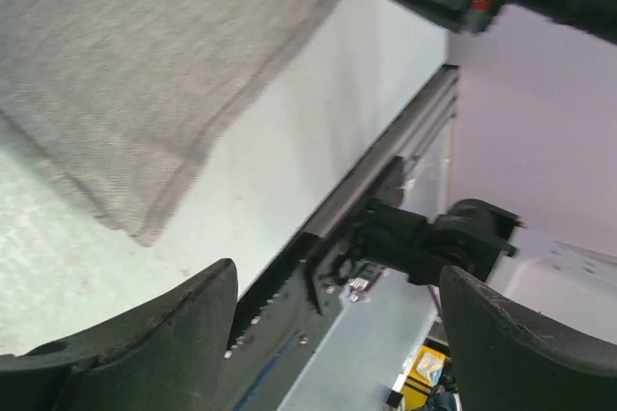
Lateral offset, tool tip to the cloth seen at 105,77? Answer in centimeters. left: 10.0 centimeters
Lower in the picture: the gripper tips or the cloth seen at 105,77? the gripper tips
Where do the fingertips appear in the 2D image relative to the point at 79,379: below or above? above
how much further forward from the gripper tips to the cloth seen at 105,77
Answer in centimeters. 8.0 centimeters
